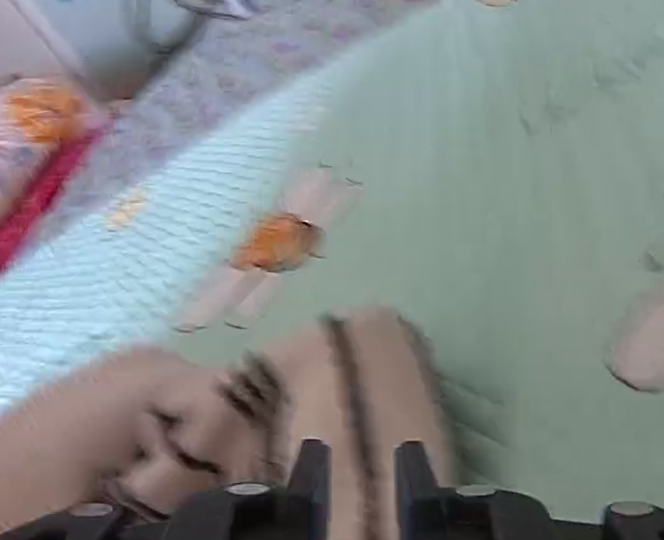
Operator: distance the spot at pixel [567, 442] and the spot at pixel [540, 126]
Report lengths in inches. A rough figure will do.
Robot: 10
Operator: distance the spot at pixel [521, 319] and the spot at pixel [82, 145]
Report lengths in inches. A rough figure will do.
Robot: 60
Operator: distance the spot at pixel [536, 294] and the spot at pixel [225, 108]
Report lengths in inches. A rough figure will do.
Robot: 31
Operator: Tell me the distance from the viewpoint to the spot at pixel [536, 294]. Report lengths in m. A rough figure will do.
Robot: 0.34
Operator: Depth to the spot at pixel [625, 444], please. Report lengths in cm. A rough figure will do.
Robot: 25
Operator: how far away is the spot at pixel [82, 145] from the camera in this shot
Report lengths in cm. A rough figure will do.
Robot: 164
